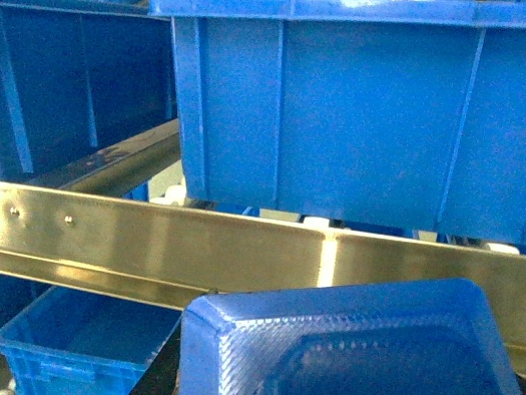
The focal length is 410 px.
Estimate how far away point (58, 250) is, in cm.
37.1
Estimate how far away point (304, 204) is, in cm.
35.8
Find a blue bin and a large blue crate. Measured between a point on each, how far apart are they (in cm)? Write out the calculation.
Blue bin: pixel (394, 364), depth: about 6.2 cm
Large blue crate: pixel (316, 113), depth: about 32.1 cm
Offset across the image: about 10.5 cm
Depth offset = 32.1 - 6.2 = 25.9 cm
Distance = sqrt(offset across the image^2 + depth offset^2) = sqrt(10.5^2 + 25.9^2) = 27.9 cm
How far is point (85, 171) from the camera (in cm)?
41.9
